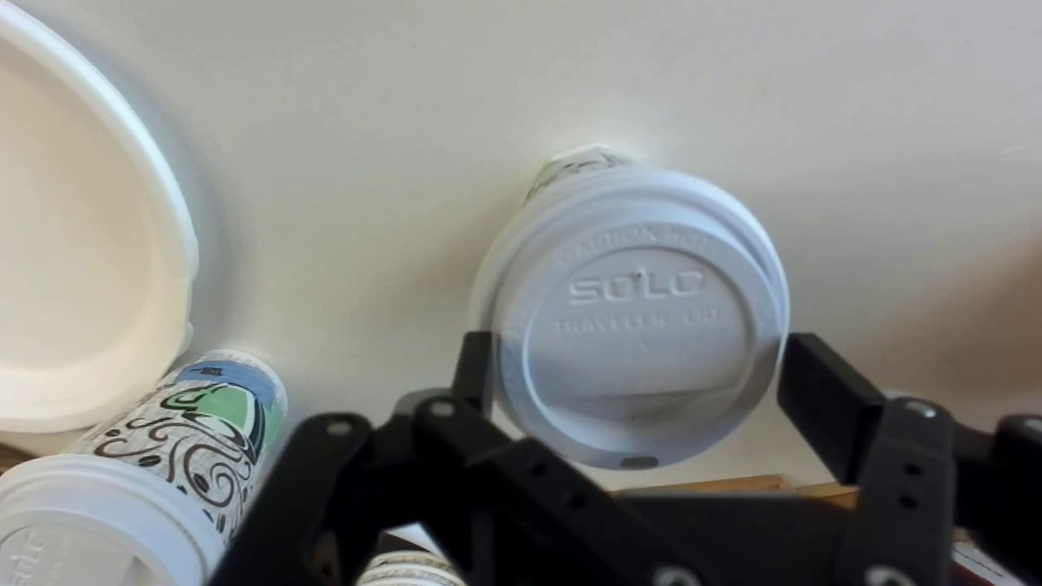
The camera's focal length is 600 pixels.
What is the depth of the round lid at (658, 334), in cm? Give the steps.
True size: about 8.7 cm
Edge pixels: (500, 232), (760, 400)
Size in pixels = sqrt((760 - 500)^2 + (400 - 232)^2) = 310 px
Distance = focal length * true size / size in pixels = 600 * 8.7 / 310 = 16.8 cm
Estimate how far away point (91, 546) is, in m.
0.21
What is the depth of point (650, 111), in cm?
27.0
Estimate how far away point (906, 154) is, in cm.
27.6
